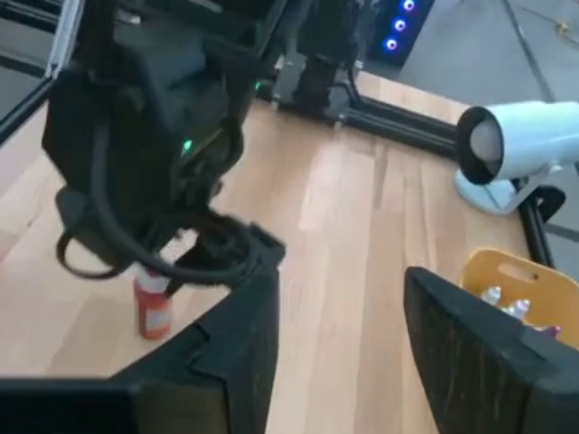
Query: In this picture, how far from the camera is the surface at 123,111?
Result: The camera is separated from the surface at 123,111 by 179mm.
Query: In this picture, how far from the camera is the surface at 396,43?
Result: The camera is separated from the surface at 396,43 by 2649mm.
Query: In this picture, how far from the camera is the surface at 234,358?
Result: The camera is separated from the surface at 234,358 by 68mm.
